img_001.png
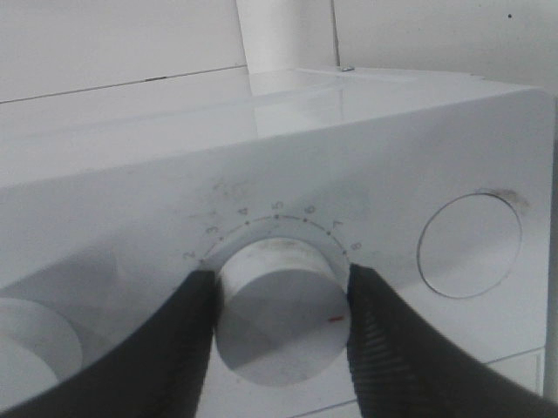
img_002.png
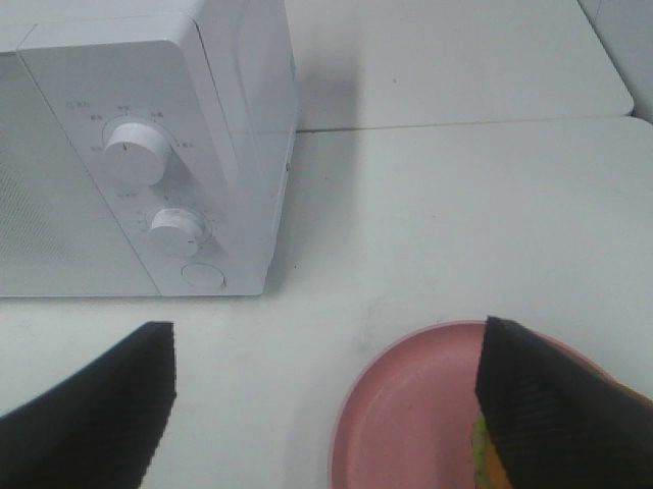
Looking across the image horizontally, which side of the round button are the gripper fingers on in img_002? right
